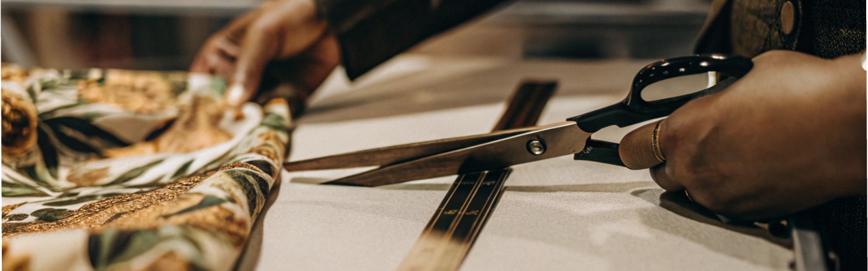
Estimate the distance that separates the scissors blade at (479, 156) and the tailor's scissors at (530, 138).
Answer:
2.9 centimetres
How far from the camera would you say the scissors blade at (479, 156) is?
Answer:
31.0 centimetres
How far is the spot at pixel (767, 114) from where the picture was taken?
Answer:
22.5 centimetres
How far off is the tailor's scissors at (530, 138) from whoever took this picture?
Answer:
29.7 centimetres
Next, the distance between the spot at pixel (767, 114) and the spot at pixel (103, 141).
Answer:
34.3 centimetres
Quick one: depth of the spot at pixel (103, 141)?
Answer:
35.9 centimetres
